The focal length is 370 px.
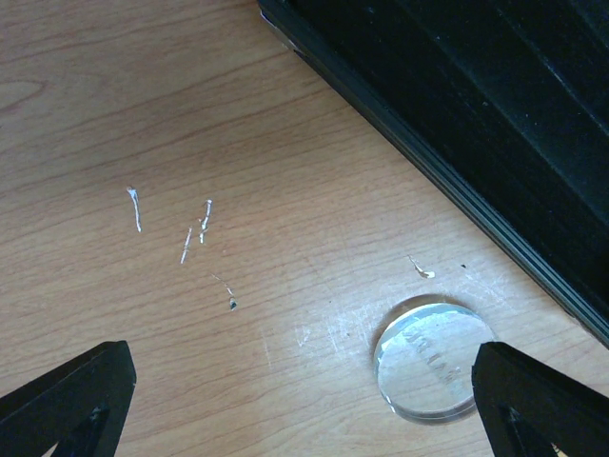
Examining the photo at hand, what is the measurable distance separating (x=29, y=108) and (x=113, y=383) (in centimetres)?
12.3

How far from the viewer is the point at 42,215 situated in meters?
0.16

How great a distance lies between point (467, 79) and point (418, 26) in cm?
2.8

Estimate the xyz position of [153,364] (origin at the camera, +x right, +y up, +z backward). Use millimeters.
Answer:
(-70, -64, -177)

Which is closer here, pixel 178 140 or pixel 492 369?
pixel 492 369

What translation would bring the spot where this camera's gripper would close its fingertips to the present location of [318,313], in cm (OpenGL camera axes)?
(0.7, -0.4, -7.8)

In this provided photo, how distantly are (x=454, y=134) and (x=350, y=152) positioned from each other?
42 millimetres

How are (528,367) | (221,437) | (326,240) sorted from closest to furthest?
(528,367) → (326,240) → (221,437)

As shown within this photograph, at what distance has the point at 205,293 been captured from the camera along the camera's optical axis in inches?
6.64

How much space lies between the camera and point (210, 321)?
172 mm

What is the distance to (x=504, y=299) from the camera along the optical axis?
0.17 meters

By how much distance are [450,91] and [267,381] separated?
0.500 feet

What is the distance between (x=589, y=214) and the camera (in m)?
0.16

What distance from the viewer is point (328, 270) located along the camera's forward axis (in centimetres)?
16.8

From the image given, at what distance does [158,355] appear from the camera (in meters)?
0.18

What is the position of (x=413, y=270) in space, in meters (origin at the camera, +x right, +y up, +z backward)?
(0.051, -0.018, -0.169)

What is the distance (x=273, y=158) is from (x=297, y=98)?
2.6 cm

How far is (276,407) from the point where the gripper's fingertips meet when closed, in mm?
105

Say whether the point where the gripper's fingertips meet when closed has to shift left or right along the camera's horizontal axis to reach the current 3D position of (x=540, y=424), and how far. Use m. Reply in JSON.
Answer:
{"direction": "right", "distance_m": 0.045}

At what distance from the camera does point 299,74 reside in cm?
14.7

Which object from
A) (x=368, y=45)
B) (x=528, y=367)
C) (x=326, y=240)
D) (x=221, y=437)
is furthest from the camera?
(x=221, y=437)

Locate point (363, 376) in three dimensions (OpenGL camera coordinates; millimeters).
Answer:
(31, -71, -182)

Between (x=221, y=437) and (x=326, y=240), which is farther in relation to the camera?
(x=221, y=437)

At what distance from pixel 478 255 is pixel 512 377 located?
0.325ft

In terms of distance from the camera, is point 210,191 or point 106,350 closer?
point 106,350

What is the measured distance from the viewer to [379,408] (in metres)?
0.19

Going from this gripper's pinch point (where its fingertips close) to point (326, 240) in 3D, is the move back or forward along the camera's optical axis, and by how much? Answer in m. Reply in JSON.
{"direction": "forward", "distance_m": 0.069}
